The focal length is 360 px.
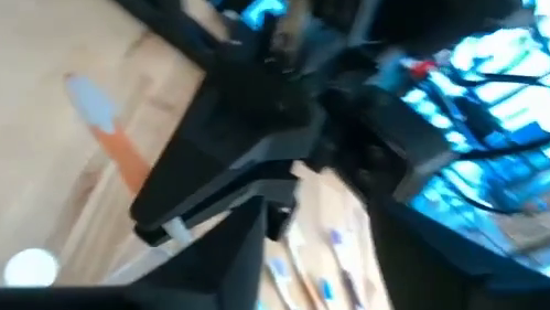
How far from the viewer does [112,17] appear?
1.468 ft

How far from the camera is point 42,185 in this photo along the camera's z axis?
0.29 m

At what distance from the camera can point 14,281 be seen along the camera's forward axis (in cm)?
17.5

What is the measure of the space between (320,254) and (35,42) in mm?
418

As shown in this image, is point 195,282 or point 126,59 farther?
point 126,59

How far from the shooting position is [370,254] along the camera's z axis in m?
0.61

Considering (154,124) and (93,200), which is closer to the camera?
(93,200)

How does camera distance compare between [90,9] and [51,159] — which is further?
[90,9]

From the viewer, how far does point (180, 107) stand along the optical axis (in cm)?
45.4

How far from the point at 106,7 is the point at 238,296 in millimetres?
479

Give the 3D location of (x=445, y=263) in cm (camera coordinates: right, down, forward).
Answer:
(3.2, 2.0, 6.5)

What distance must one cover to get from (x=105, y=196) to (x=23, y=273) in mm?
152

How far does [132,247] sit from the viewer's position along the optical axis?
320 millimetres

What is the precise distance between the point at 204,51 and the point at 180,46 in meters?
0.03

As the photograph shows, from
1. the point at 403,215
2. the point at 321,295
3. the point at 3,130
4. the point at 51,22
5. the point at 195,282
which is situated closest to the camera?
the point at 195,282

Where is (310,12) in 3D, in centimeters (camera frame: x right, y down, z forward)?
(1.2, -5.0, 12.3)

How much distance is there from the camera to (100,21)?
43.0cm

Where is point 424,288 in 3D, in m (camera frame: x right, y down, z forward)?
(0.031, 0.027, 0.073)

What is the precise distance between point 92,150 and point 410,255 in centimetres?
33.0

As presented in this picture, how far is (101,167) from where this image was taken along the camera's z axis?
1.108 feet

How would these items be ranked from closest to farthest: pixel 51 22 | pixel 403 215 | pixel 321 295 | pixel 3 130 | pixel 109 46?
pixel 403 215 < pixel 3 130 < pixel 51 22 < pixel 109 46 < pixel 321 295

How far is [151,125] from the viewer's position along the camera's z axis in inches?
16.02

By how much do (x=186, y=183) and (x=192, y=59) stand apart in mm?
433
